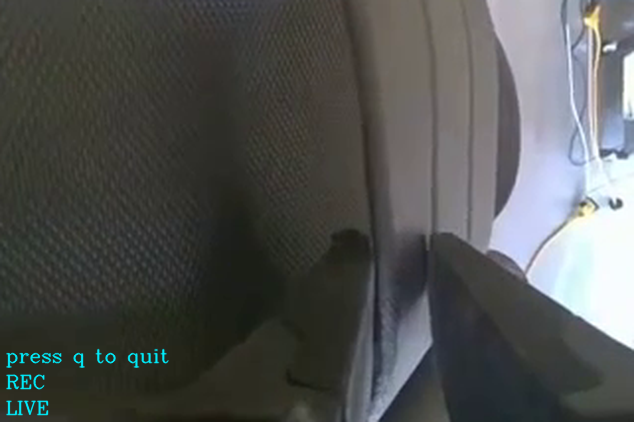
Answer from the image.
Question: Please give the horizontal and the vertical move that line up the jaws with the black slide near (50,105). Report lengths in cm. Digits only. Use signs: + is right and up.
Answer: (-5, 3)

